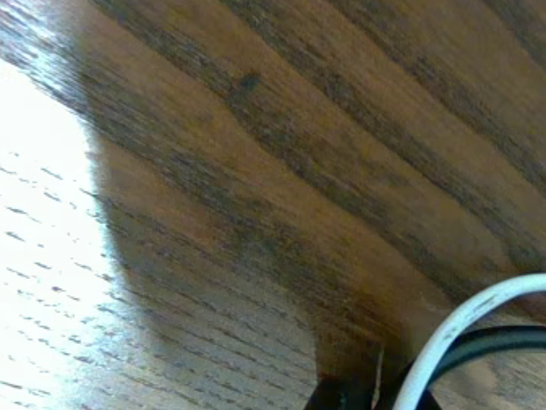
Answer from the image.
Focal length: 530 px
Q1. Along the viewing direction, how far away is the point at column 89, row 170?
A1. 73 mm

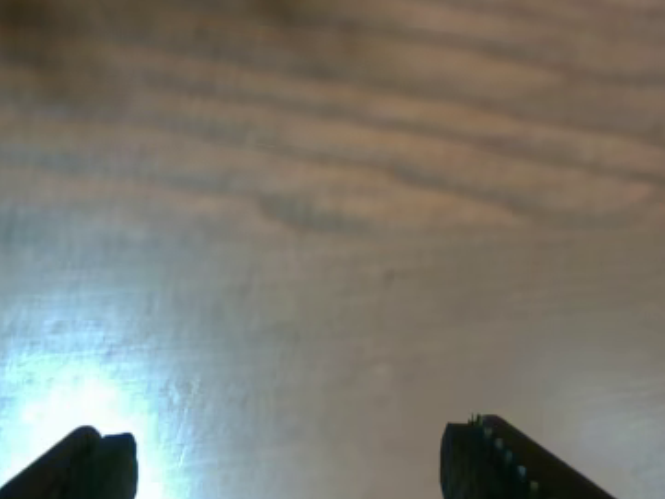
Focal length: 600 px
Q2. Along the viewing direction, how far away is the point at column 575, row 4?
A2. 211 mm

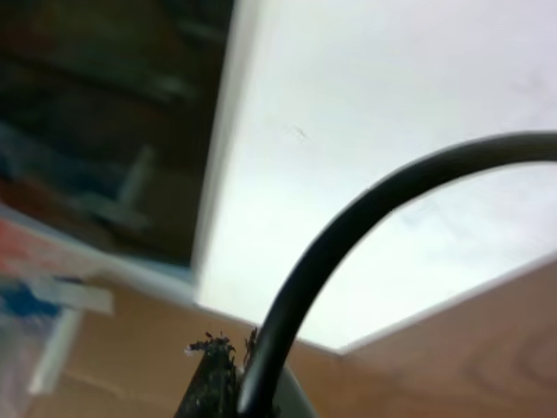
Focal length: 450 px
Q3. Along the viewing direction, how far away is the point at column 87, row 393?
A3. 913 mm

